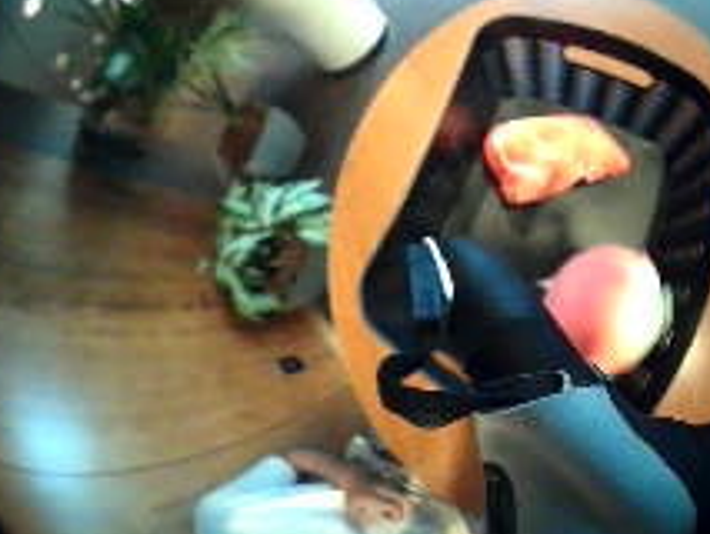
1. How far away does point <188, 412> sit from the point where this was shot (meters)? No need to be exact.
Around 0.63 meters
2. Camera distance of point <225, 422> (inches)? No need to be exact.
Around 27 inches
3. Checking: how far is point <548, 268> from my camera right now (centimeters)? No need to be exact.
Around 29 centimeters
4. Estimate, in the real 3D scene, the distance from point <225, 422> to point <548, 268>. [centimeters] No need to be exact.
Around 86 centimeters
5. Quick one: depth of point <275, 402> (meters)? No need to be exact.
Around 0.86 meters
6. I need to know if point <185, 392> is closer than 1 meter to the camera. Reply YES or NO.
YES
